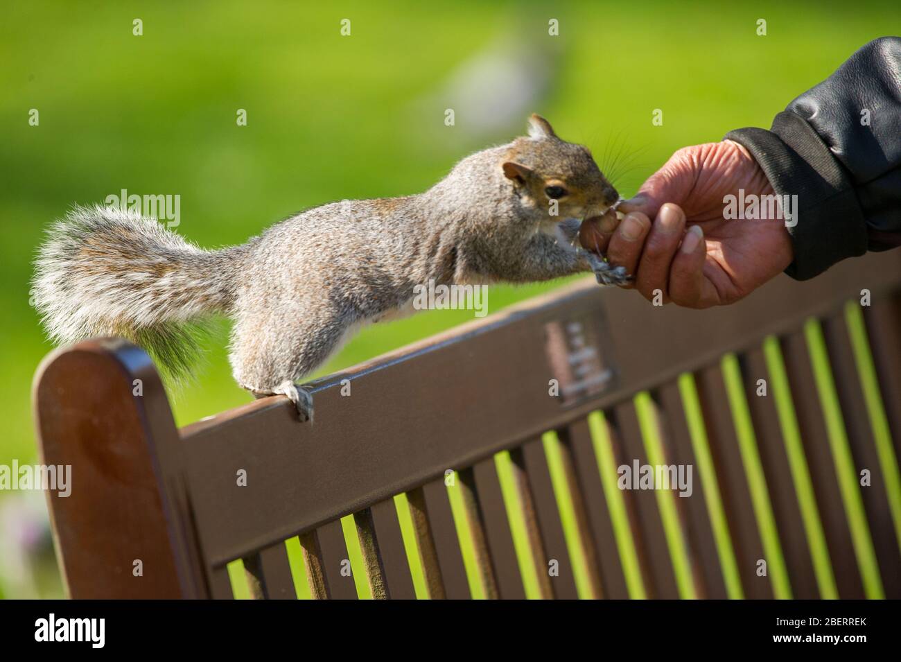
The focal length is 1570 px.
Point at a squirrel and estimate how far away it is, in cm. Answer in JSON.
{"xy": [321, 263], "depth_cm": 103.7}
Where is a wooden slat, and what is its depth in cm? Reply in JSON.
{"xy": [822, 465], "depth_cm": 109.3}
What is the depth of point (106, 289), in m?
1.018
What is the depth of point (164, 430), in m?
0.736
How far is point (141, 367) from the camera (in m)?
0.730
